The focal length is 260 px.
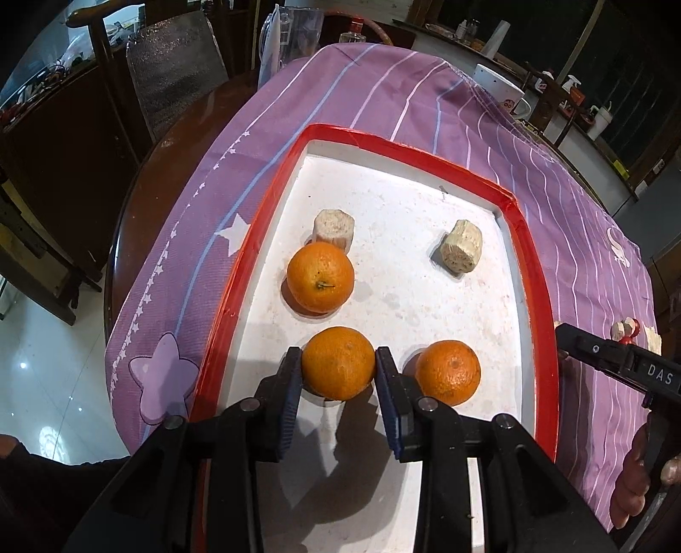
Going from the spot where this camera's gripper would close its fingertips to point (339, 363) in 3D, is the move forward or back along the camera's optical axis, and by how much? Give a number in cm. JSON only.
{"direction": "back", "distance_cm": 2.7}

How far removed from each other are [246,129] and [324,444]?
24.9 centimetres

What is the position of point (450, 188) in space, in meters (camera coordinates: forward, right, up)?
(0.211, 0.102, 0.089)

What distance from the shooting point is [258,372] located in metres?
0.12

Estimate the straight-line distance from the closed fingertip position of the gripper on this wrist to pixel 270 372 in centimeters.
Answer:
3.6

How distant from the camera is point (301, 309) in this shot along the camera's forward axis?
0.14m

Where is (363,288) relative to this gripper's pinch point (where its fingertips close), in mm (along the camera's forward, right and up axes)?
(25, 15, 34)

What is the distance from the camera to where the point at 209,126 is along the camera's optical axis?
25.1 centimetres

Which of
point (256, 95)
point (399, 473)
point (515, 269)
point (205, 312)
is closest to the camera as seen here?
point (399, 473)

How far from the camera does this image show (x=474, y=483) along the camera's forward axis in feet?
0.36

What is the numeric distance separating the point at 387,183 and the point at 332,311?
12.3cm

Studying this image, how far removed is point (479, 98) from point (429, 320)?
1.359 feet

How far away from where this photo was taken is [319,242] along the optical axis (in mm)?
129

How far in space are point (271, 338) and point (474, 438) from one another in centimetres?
10.7

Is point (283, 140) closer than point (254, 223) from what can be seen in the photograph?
No

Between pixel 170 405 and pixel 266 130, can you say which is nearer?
pixel 170 405

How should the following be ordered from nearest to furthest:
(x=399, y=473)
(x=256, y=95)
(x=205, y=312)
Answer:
1. (x=399, y=473)
2. (x=205, y=312)
3. (x=256, y=95)

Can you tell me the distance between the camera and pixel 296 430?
0.375 ft

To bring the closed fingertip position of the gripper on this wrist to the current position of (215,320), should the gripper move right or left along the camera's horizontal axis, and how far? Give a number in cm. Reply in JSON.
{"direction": "left", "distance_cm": 5.4}

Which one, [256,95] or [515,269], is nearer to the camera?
[515,269]

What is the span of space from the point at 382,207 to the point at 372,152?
5.3 cm

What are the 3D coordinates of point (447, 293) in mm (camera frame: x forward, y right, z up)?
(167, 74, -5)

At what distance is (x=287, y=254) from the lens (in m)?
0.16

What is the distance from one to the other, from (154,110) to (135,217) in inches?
14.52

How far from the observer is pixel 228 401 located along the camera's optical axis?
4.50 inches

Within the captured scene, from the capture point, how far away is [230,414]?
0.235ft

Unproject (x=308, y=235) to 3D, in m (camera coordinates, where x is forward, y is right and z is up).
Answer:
(0.166, -0.019, 0.032)
